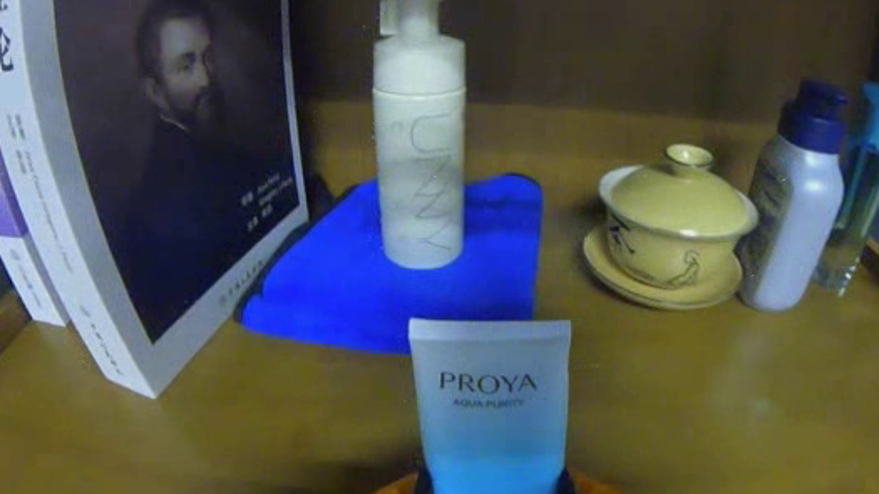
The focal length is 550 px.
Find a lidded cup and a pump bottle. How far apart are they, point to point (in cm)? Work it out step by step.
Lidded cup: at (675, 226), depth ≈ 23.5 cm
Pump bottle: at (417, 126), depth ≈ 22.8 cm
Offset across the image ≈ 12.4 cm
Depth offset = 23.5 - 22.8 = 0.7 cm
Distance = √(offset across the image² + depth offset²) = √(12.4² + 0.7²) = 12.4 cm
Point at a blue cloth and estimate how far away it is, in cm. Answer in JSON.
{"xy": [344, 285], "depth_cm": 24.3}
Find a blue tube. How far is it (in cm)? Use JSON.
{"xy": [489, 461], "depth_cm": 12.3}
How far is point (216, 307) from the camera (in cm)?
23.7
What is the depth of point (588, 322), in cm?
26.1
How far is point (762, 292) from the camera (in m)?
0.26
